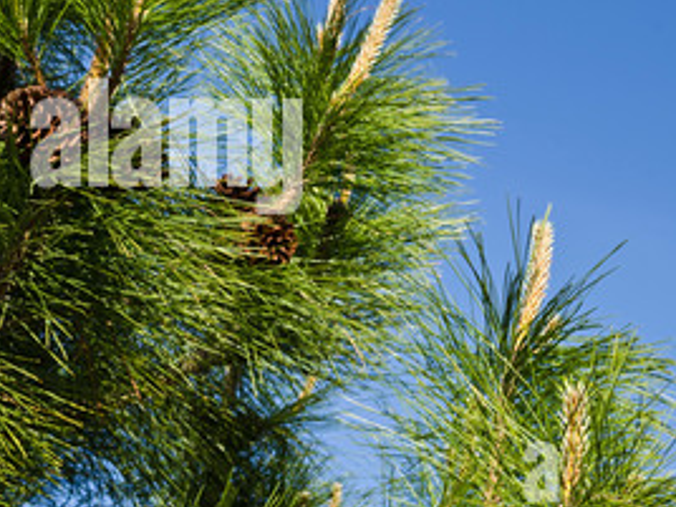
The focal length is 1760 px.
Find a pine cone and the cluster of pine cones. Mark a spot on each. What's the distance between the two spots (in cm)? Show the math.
Pine cone: pixel (23, 117), depth: about 149.9 cm
Cluster of pine cones: pixel (261, 228), depth: about 164.8 cm
Difference in the image plane: about 23.3 cm
Depth difference = 164.8 - 149.9 = 14.9 cm
Total distance = sqrt(difference in the image plane^2 + depth difference^2) = sqrt(23.3^2 + 14.9^2) = 27.7 cm
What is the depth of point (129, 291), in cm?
157.5
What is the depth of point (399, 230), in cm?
179.6
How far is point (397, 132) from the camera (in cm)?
178.4
